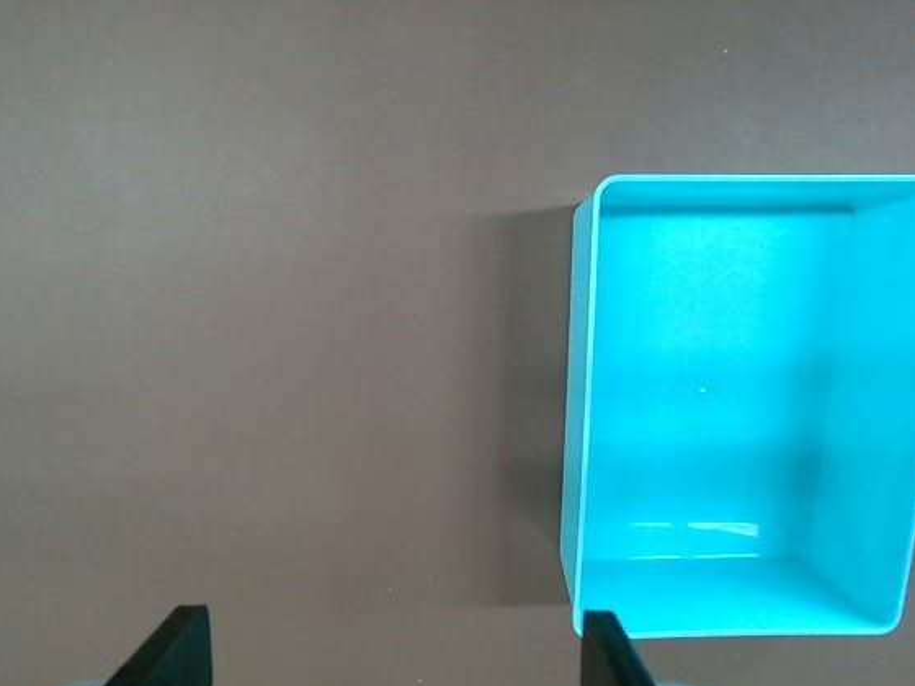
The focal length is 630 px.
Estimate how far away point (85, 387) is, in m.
0.51
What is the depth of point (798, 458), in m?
0.53
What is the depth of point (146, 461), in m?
0.53
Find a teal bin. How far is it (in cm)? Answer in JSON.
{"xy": [763, 319], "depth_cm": 50.6}
